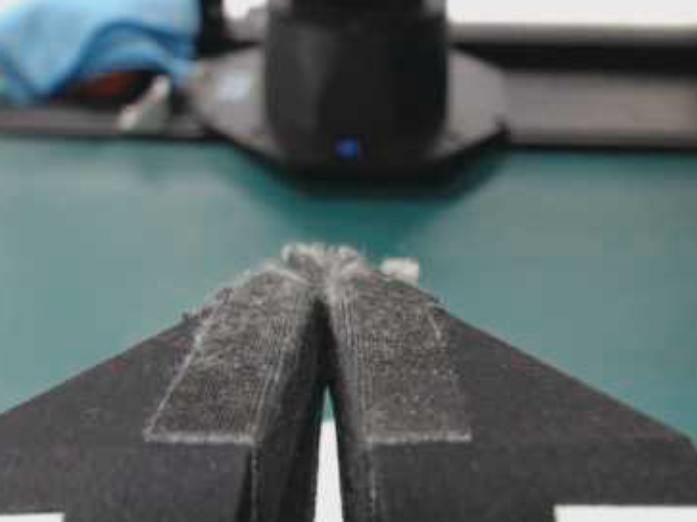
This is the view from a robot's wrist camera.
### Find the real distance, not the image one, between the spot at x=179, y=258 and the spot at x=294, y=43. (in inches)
~5.8 inches

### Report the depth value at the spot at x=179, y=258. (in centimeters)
~68.0 centimeters

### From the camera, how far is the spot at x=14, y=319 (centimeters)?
~63.1 centimeters

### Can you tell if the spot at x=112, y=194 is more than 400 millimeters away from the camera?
yes

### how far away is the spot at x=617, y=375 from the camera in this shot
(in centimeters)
~10.4 centimeters

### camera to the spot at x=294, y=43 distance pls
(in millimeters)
~727 millimeters

